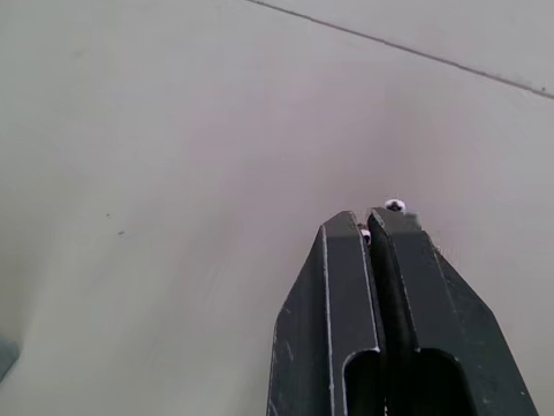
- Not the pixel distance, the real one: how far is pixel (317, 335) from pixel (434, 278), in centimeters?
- 2.0 cm
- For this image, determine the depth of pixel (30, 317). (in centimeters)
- 14.2 cm
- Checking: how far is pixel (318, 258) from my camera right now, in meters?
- 0.074 m
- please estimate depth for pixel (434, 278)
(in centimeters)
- 6.6 cm
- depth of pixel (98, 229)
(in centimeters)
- 15.2 cm
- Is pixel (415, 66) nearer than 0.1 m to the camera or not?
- no
